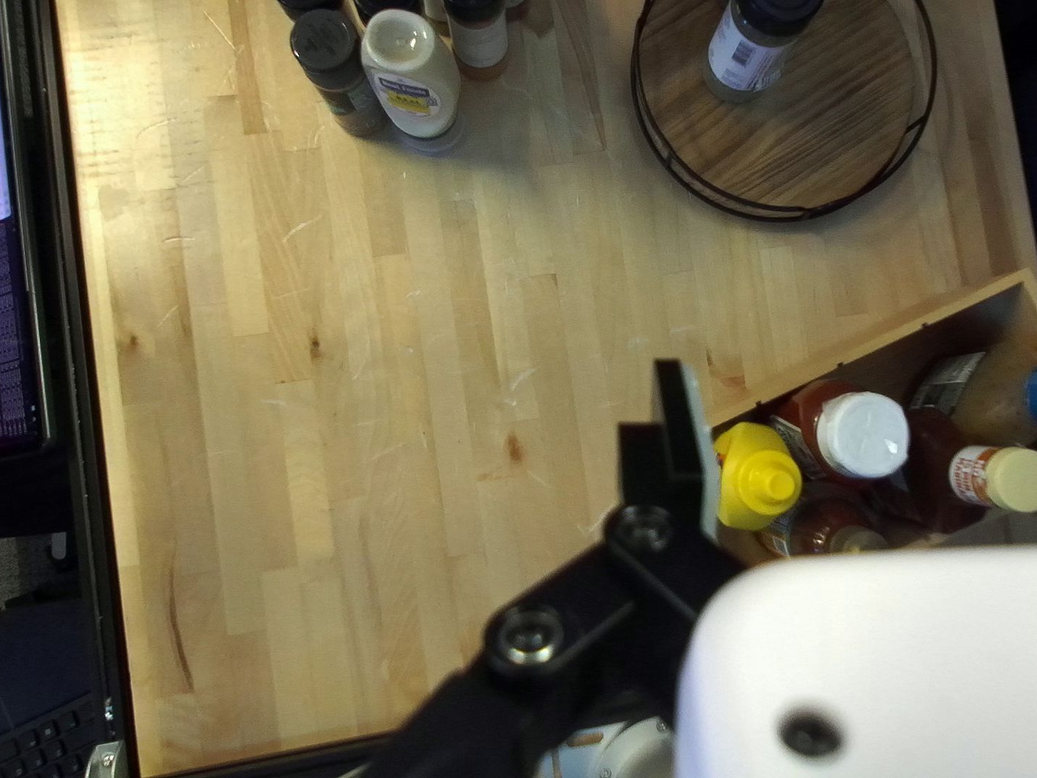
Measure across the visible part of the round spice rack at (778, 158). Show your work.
Actual size: about 24.4 cm
Edge pixels: (636, 110), (931, 110)
Size in the image = 931 - 636 = 295 px
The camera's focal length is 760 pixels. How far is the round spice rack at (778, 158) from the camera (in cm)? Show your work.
Depth = focal length * actual size / size in the image = 760 * 24.4 / 295 = 62.9 cm
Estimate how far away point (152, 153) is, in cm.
58.5
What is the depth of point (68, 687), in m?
0.749
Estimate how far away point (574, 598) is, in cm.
10.9
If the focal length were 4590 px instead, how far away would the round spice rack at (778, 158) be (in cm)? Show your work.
Depth = focal length * actual size / size in the image = 4590 * 24.4 / 295 = 379.6 cm
